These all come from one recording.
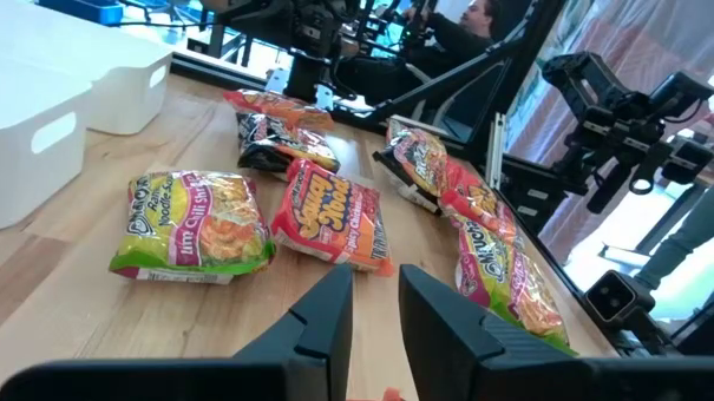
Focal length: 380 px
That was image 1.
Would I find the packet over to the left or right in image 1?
Left.

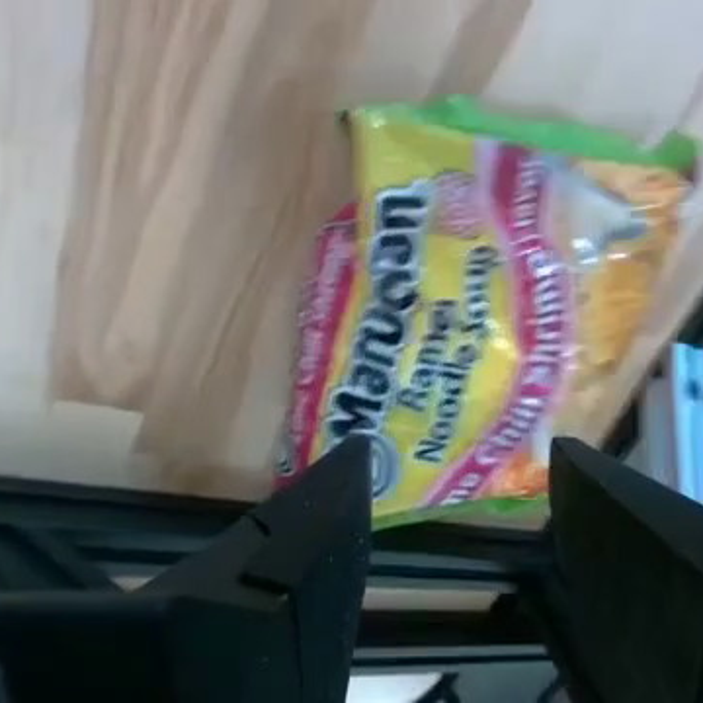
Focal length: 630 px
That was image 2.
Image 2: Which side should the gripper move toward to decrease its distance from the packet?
Right.

